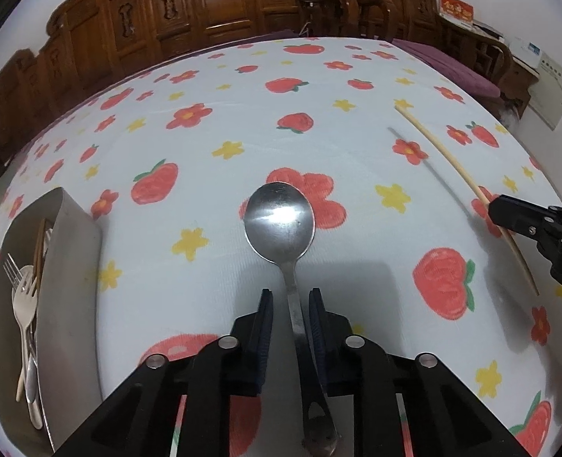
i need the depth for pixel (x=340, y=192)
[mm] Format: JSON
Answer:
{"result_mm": 167}
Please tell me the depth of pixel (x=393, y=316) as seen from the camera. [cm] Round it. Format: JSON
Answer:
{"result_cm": 12}
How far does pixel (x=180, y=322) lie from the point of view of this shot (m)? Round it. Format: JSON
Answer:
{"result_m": 0.13}
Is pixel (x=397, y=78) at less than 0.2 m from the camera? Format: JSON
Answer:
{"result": false}
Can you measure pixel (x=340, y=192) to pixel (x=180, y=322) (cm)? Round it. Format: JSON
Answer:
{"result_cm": 14}
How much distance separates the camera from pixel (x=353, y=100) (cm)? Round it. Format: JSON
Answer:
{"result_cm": 24}
